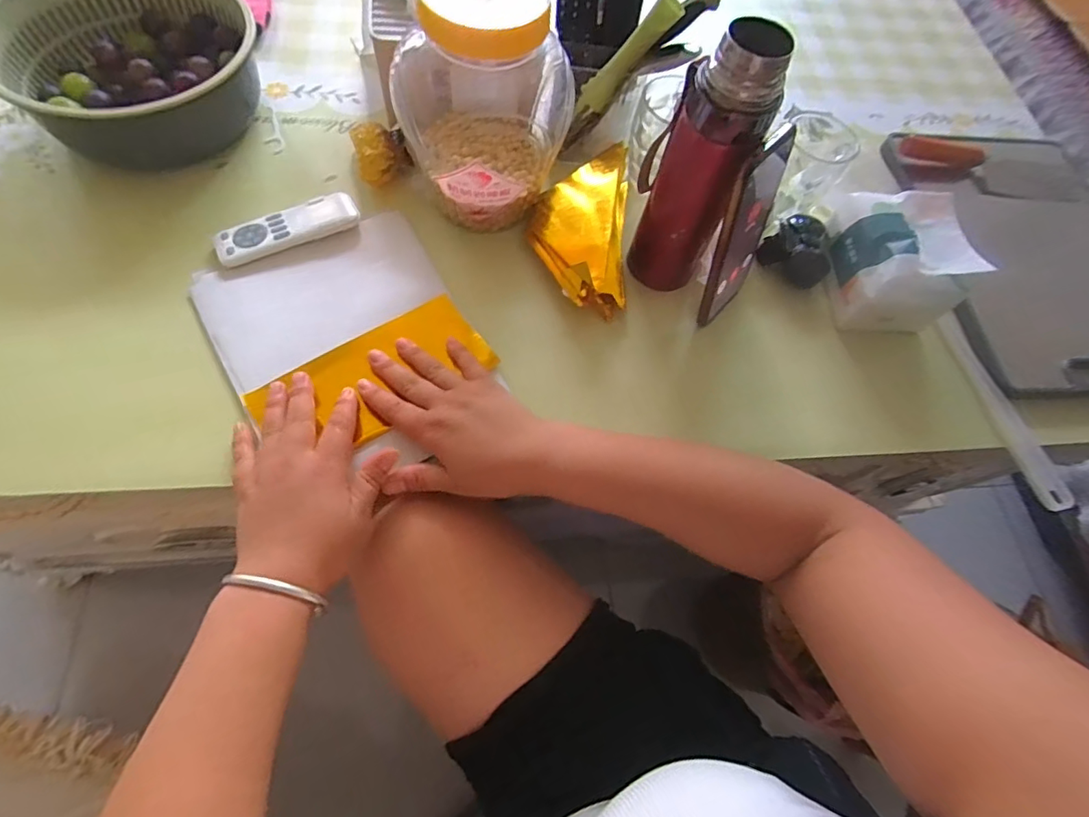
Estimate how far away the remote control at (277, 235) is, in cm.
48.1
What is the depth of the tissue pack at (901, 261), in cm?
50.9
